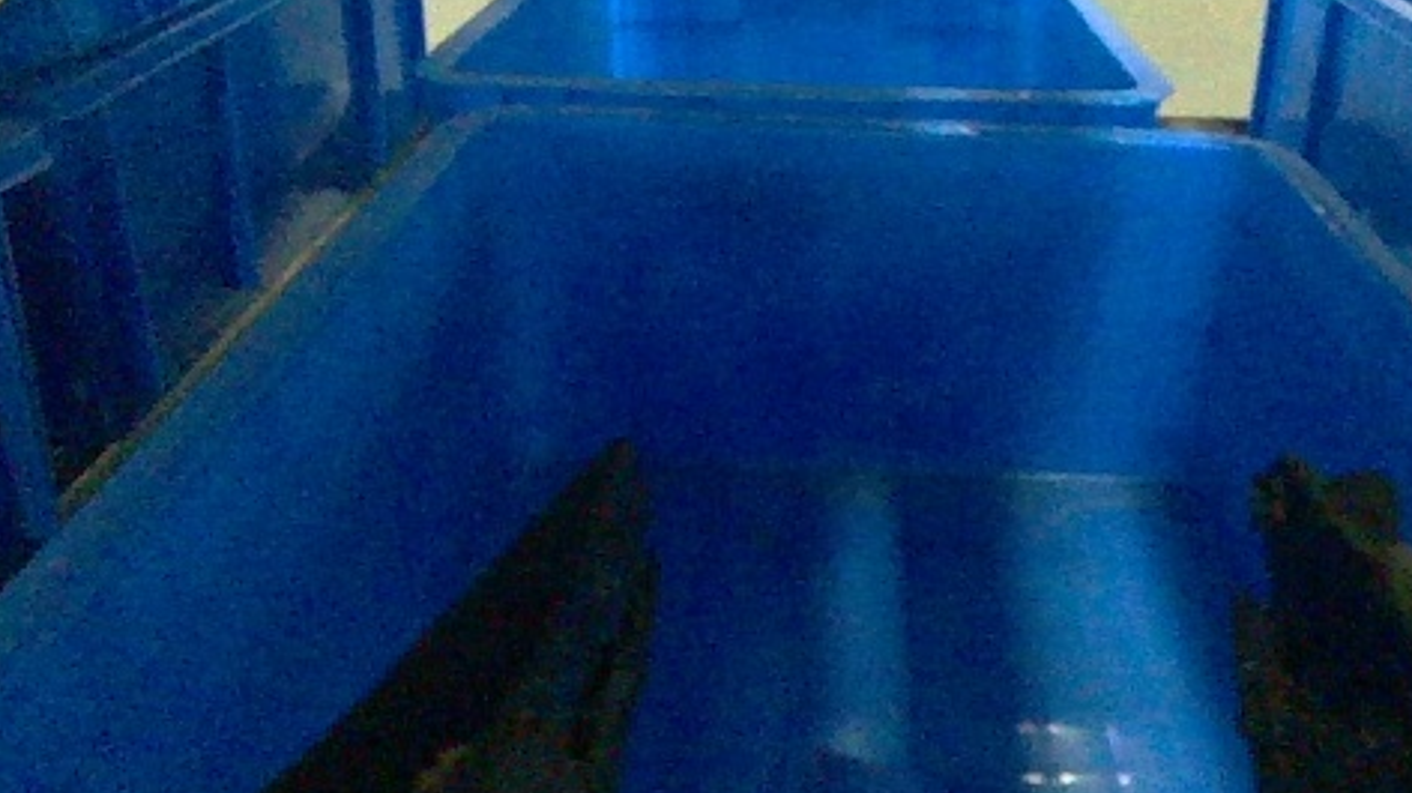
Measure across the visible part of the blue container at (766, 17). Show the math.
True span ≈ 31.6 cm
Opposite edges: (484, 13), (1115, 24)
Span in the image = √((1115 - 484)² + (24 - 13)²) = 631 px
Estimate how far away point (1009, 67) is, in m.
0.86
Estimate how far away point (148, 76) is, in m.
0.50
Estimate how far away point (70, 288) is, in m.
0.48
